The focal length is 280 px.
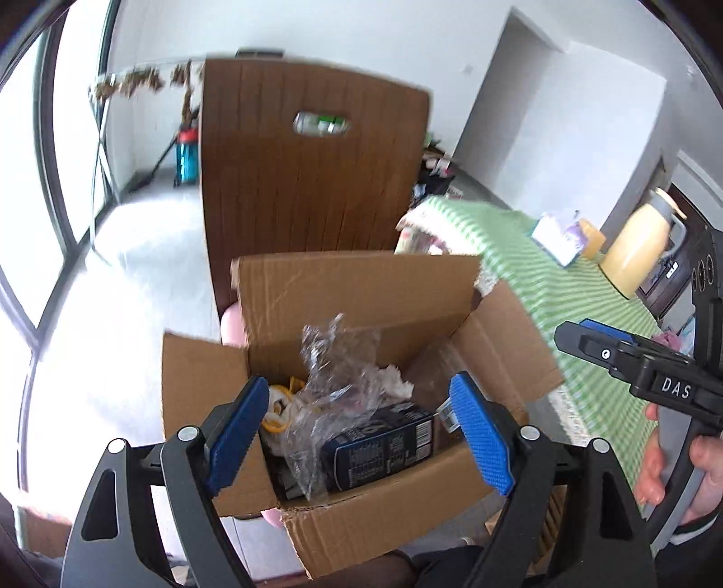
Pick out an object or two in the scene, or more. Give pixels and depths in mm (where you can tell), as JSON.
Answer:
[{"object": "open cardboard box", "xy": [362, 290], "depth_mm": 293}, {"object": "yellow jug", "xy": [637, 244]}, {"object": "yellow scrap", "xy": [278, 410], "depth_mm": 264}, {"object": "crumpled clear plastic bag", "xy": [335, 376]}, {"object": "dark carton", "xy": [384, 443], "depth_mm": 273}]

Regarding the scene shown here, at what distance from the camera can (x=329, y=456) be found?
0.842 ft

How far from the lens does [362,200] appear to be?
48.4 cm

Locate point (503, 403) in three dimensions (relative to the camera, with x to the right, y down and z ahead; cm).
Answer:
(19.4, 13.4, 31.9)

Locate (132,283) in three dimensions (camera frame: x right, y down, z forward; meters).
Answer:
(-1.138, -0.098, 1.060)

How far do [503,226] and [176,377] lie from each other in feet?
1.700

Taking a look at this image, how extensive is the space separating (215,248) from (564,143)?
11.444 ft

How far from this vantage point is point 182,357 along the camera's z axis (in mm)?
190

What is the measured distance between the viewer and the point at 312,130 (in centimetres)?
37.8

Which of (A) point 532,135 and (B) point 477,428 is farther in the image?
(A) point 532,135

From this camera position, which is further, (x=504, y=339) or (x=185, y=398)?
(x=504, y=339)

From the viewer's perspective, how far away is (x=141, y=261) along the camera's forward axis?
3.841 feet

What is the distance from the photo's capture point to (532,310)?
0.284 metres

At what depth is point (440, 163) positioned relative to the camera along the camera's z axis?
2.256 m

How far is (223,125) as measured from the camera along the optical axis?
1.008 ft

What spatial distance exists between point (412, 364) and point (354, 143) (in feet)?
1.241

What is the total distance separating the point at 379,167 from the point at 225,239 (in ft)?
0.962

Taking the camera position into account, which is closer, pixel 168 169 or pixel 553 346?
pixel 553 346
